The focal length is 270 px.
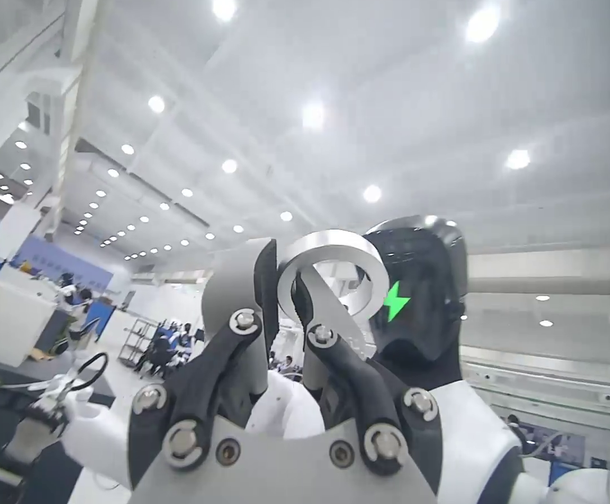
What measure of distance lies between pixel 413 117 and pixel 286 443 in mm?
4051

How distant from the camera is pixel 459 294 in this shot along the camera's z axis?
0.40m

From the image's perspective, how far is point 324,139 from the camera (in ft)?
13.30

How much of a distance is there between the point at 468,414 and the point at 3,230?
8.09 meters

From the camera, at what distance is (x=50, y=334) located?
262.8 cm

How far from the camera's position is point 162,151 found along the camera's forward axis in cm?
514.4

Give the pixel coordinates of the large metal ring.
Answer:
[336, 242]

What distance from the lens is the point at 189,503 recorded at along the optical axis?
46 millimetres

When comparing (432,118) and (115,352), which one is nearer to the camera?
(432,118)

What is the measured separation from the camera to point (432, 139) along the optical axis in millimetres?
3624

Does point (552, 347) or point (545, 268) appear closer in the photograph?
point (545, 268)

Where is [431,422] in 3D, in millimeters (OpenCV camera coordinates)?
(34, 45, 70)

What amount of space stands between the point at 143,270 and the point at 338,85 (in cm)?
642.7

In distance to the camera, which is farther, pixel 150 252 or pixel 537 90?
pixel 150 252

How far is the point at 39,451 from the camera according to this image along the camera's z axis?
30.7 centimetres

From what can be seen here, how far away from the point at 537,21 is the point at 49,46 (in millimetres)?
5798

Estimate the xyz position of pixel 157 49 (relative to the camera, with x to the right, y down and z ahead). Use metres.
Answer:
(-1.983, -2.737, 3.461)

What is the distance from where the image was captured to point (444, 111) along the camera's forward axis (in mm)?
3304
